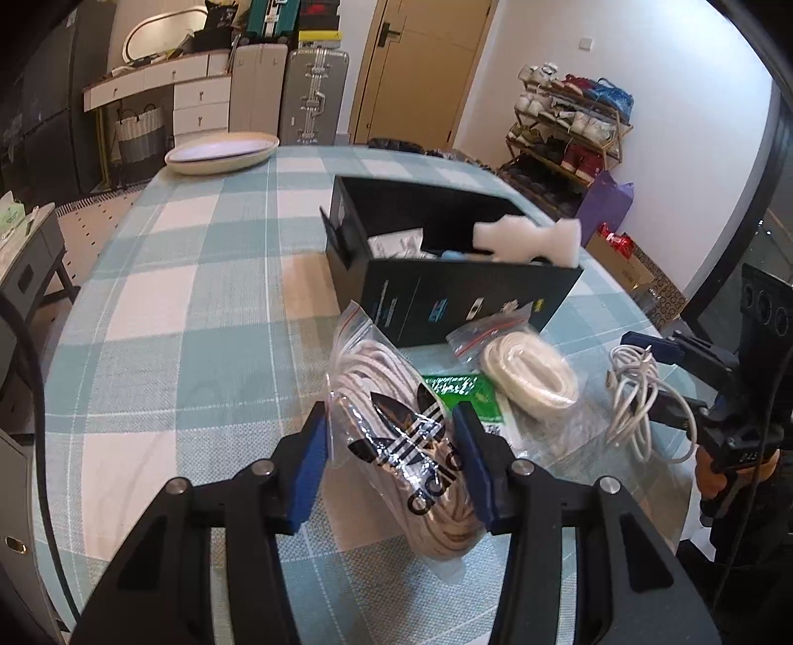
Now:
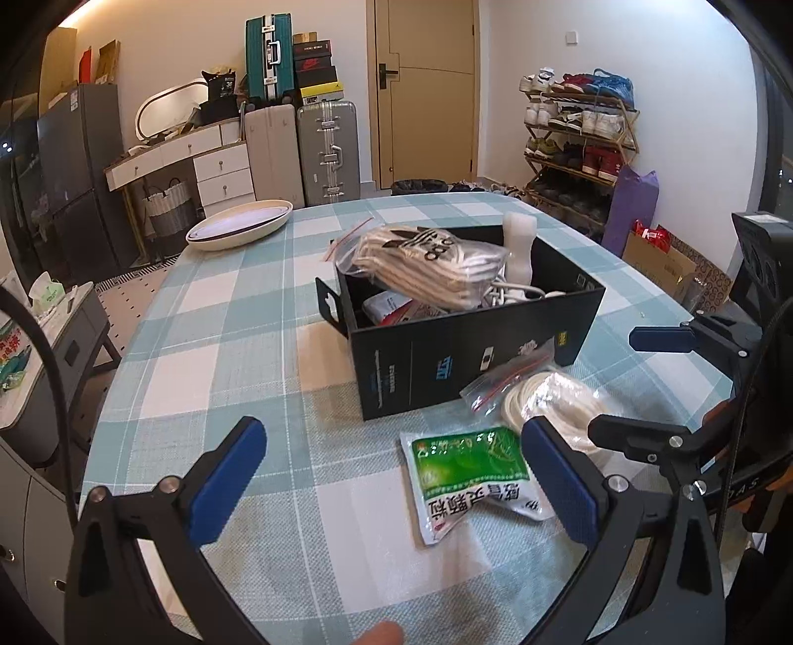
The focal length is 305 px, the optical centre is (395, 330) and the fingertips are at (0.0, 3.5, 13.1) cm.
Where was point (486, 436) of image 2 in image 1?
[467, 380]
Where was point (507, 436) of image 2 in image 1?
[486, 383]
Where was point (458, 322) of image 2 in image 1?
[462, 269]
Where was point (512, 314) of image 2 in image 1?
[505, 272]
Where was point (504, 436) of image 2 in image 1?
[483, 383]
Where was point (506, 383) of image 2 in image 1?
[485, 336]
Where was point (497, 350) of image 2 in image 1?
[486, 303]
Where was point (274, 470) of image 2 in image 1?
[258, 397]
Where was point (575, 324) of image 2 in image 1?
[551, 294]
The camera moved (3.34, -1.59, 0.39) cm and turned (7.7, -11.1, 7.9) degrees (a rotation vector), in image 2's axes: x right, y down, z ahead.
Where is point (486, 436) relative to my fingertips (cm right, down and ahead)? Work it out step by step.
Match in image 1: (467, 380)
Lens distortion: small
Without the rotation = (467, 380) rotated by (-7.7, 11.1, -7.9) degrees = (547, 413)
Parallax in x = 547 - 486 = 61 px
Pixels from centre = 547 - 395 = 152 px
Depth = (focal length * move right - pixels from centre * move ahead) / parallax = (305 * 3.34 - 152 * 0.39) / 61 = (1018.7 - 59.28) / 61 = 959.42 / 61 = 15.7 cm
Right of the camera: about 5.1 cm
Down from the camera: about 5.9 cm
From the fingertips = (right, down, depth) - fingertips = (5.1, 5.9, 15.7) - (0.0, 3.5, 13.1) = (5.1, 2.4, 2.6) cm
Would the fingertips close on that exact spot? no
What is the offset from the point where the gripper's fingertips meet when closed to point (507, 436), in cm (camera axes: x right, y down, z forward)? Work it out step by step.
Match in image 1: (486, 383)
Lens distortion: too large to triangulate
Depth: about 16.6 cm
Right of the camera: about 6.7 cm
Down from the camera: about 6.3 cm
From the fingertips = (right, down, depth) - fingertips = (6.7, 6.3, 16.6) - (0.0, 3.5, 13.1) = (6.7, 2.8, 3.5) cm
Would the fingertips close on that exact spot? no
